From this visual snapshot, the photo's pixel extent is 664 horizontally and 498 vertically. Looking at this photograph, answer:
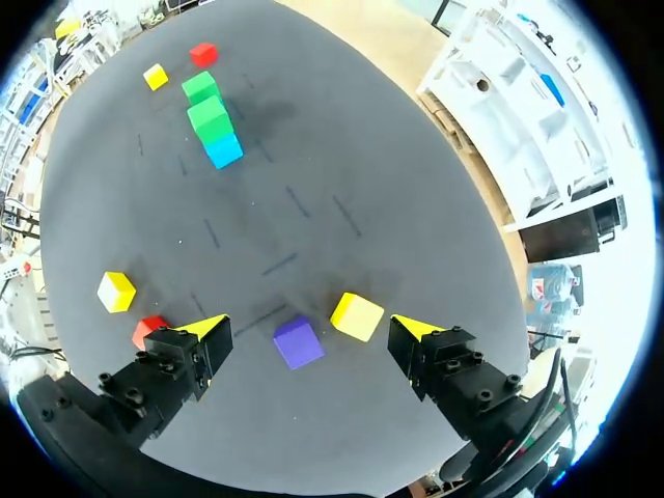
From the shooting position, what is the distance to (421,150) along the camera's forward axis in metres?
0.22

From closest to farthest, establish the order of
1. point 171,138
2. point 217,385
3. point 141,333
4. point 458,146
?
point 141,333 < point 217,385 < point 171,138 < point 458,146

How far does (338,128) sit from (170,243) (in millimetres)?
213

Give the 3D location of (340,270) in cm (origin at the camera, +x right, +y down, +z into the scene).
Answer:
(2.0, 2.5, 19.4)

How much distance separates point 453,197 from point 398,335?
199 millimetres

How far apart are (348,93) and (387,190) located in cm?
13.8

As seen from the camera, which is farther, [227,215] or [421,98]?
[421,98]

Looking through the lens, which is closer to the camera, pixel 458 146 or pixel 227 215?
pixel 227 215

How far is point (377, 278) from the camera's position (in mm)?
196

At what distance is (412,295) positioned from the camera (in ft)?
0.65

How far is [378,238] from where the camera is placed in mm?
202

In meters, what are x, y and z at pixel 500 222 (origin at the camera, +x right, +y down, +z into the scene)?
(1.184, -0.125, 1.054)

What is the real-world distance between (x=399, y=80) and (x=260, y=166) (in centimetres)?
156.2

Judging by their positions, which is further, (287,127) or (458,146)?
(458,146)

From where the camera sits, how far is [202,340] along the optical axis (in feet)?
0.23

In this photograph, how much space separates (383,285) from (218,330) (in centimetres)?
15.2

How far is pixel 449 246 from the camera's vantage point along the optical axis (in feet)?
0.69

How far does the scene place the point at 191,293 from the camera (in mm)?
177

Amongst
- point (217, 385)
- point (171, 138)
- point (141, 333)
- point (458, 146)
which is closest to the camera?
point (141, 333)

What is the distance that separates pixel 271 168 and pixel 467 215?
228 mm

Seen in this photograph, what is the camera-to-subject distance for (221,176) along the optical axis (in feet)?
0.65

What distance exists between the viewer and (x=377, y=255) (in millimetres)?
199

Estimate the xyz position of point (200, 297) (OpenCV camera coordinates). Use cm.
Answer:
(-10.8, 5.1, 17.7)
